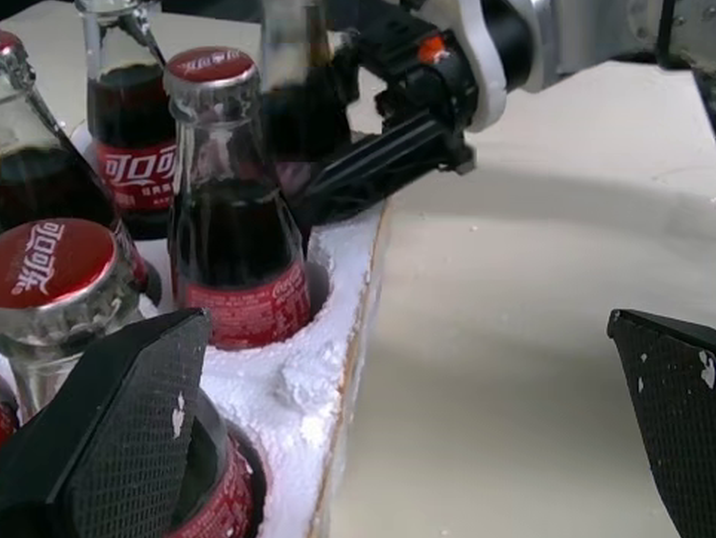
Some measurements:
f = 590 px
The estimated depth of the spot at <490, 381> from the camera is 307 mm.
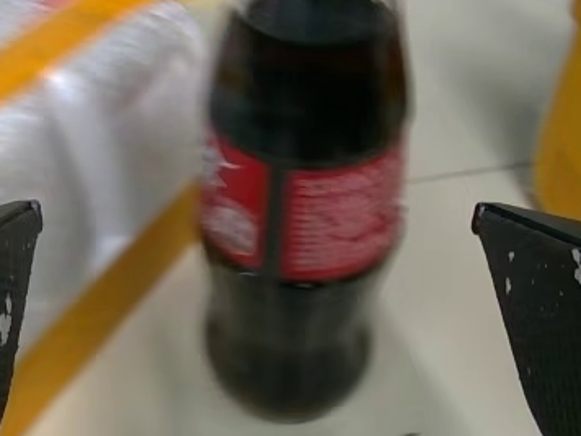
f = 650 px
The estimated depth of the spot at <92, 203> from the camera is 193 mm.
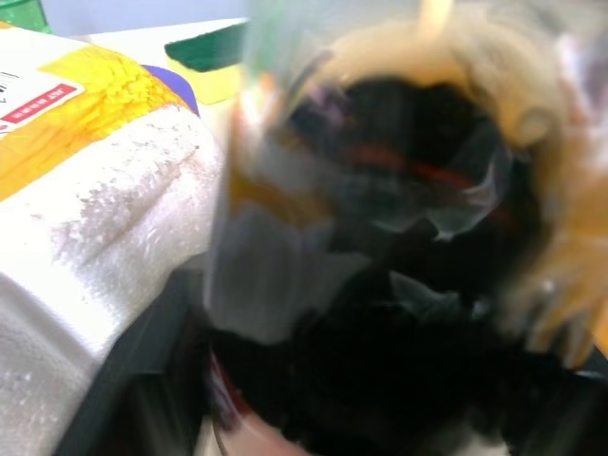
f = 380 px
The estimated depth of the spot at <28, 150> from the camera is 94 mm.
